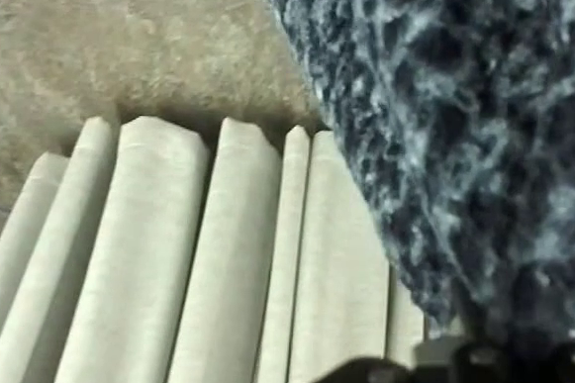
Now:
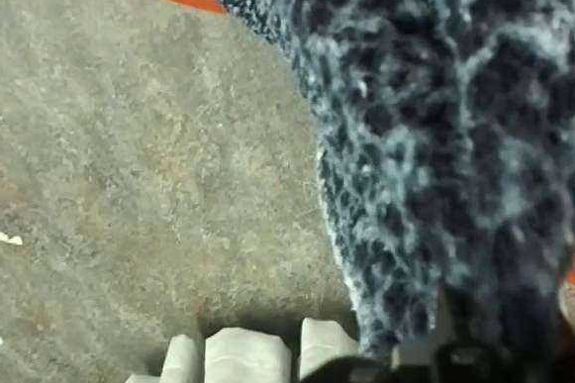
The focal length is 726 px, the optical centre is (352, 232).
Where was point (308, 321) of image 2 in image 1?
[228, 120]
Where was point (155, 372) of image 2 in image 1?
[68, 152]
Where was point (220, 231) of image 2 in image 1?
[144, 12]
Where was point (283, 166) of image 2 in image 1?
out of view
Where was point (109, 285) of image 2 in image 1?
[24, 54]
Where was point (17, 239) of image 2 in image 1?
out of view
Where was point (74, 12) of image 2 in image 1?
out of view
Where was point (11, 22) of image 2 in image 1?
out of view
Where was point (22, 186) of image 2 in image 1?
out of view
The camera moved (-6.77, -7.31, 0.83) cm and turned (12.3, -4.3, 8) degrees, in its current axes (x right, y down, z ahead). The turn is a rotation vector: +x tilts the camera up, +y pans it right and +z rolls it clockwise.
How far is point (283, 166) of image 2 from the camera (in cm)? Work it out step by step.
Same point in image 1: out of view, so can't triangulate
Depth ≈ 159.5 cm
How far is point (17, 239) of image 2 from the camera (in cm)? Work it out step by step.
Same point in image 1: out of view, so can't triangulate
Depth ≈ 177.0 cm
